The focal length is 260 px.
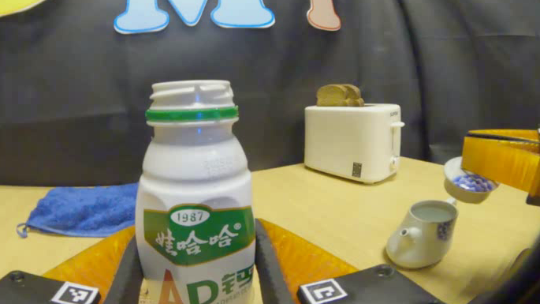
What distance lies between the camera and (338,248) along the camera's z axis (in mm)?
313

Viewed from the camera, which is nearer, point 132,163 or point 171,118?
point 171,118

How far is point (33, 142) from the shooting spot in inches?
14.71

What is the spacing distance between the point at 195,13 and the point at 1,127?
546 millimetres

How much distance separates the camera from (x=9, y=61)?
0.288m

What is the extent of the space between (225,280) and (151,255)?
37mm

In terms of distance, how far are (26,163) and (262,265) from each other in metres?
0.598

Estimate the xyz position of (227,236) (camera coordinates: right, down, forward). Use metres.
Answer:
(-0.016, 0.041, 0.101)

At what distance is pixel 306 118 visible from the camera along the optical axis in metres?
0.642

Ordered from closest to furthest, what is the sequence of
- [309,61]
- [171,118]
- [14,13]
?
[171,118] → [14,13] → [309,61]

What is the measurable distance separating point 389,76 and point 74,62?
3.253 feet

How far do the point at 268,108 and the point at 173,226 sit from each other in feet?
1.821

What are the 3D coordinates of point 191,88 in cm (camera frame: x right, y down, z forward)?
(-3.0, -2.8, 9.2)

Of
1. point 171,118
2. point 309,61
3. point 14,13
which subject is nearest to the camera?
point 171,118

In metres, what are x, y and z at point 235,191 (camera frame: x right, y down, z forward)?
(-0.013, 0.018, 0.102)

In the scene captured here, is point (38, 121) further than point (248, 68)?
No

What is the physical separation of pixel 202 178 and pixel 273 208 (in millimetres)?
374

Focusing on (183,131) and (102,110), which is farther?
(102,110)

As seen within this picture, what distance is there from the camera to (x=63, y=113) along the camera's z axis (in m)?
0.391

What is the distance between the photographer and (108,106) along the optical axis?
0.437 meters

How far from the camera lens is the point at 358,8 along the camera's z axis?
0.736m

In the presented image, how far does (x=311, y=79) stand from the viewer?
67.4 cm

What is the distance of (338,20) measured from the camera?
2.270ft
